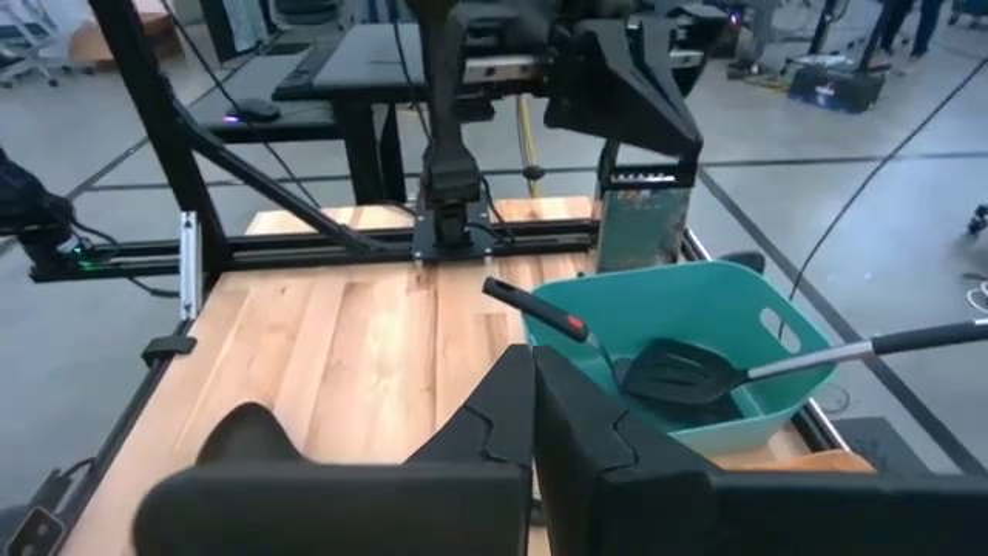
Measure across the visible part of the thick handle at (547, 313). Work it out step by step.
Actual span ~ 11.7 cm
Edge pixels: (484, 281), (587, 334)
Span in the image = sqrt((587 - 484)**2 + (334 - 281)**2) = 116 px
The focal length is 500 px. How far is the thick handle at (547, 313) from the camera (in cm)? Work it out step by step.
Depth = focal length * actual span / span in the image = 500 * 11.7 / 116 = 50.4 cm
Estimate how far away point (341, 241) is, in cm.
76.6
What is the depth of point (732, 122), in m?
3.639
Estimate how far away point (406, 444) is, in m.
0.527
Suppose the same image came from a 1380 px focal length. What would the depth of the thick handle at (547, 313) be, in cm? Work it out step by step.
Depth = focal length * actual span / span in the image = 1380 * 11.7 / 116 = 139.2 cm
